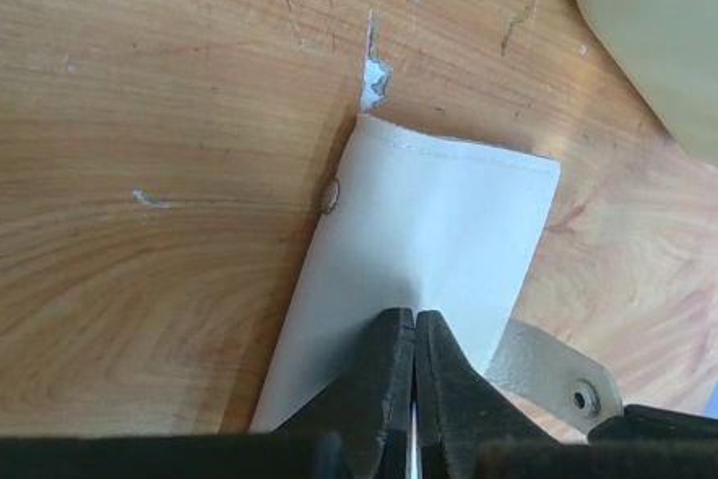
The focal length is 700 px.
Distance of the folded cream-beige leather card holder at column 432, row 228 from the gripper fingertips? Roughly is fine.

2 cm

